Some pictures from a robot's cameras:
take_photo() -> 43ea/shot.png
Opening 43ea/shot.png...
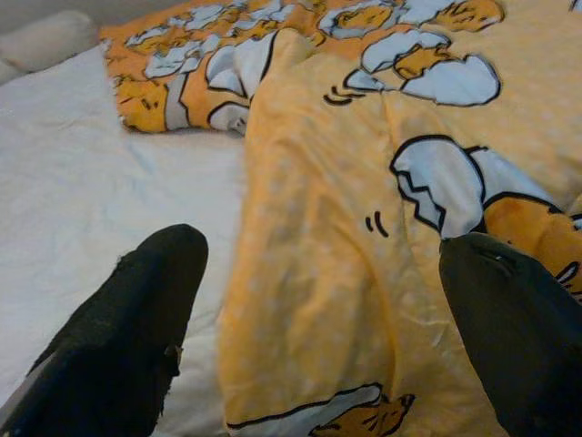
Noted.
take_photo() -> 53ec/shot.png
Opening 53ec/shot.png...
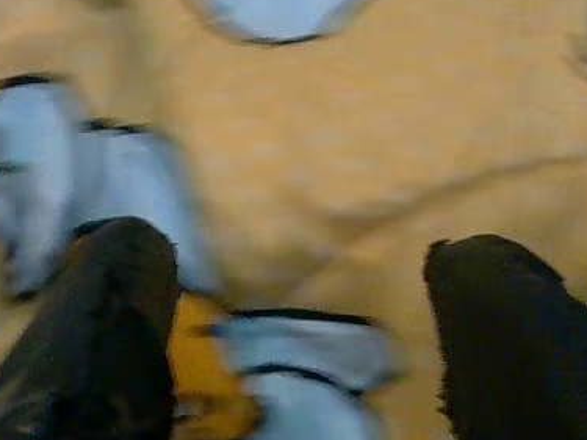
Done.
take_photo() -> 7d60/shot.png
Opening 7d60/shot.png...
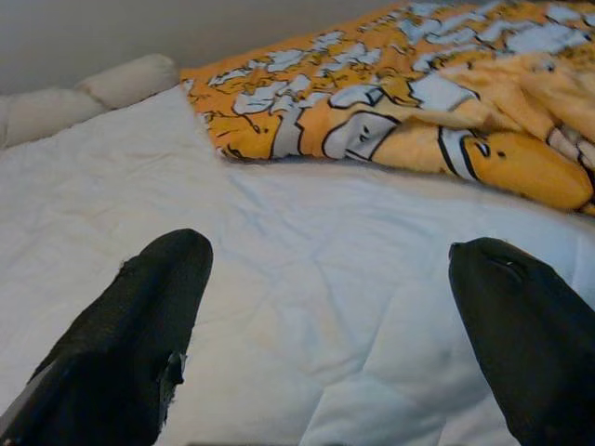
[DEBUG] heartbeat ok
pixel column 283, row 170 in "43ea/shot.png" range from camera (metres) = 0.352
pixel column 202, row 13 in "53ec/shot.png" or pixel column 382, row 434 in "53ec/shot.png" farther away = pixel column 202, row 13 in "53ec/shot.png"
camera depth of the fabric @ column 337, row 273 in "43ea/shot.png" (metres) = 0.339
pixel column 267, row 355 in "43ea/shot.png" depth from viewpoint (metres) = 0.335
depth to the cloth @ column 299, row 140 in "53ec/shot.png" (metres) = 0.326
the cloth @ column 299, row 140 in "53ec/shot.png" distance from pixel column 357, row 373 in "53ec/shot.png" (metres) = 0.117
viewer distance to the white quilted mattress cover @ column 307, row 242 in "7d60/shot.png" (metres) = 0.438
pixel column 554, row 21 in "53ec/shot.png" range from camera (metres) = 0.352
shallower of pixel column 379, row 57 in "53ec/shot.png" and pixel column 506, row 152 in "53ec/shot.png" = pixel column 506, row 152 in "53ec/shot.png"
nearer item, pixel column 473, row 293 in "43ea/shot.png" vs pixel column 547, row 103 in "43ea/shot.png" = pixel column 473, row 293 in "43ea/shot.png"
